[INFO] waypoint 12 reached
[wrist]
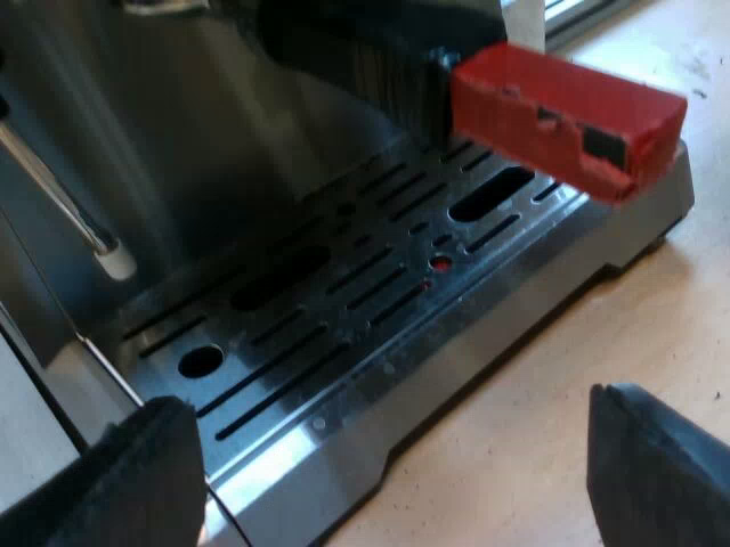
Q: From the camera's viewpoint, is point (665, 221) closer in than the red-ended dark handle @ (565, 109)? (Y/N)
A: N
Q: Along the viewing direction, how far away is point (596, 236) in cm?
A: 33.8 cm
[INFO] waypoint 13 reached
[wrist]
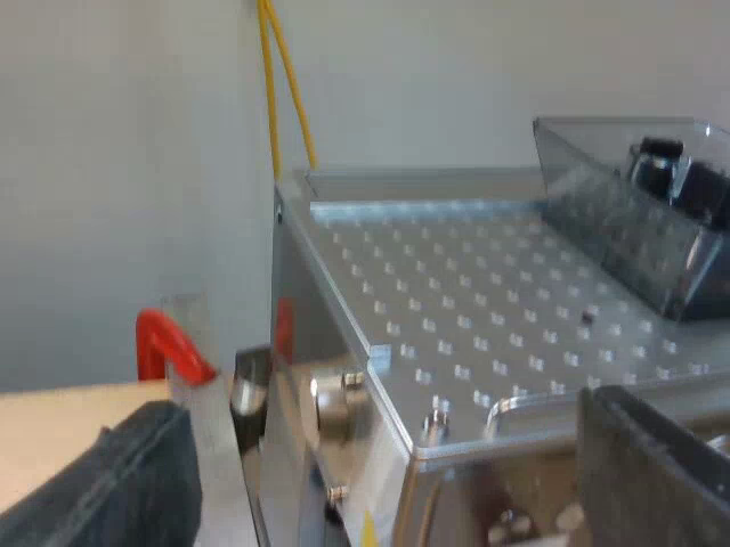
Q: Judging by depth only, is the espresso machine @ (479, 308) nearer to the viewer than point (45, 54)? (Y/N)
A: Y
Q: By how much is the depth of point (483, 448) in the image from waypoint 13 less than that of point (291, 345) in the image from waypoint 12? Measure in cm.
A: 4.2 cm
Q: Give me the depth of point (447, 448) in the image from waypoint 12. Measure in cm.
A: 31.0 cm
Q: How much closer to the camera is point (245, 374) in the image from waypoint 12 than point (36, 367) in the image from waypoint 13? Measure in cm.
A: 51.0 cm
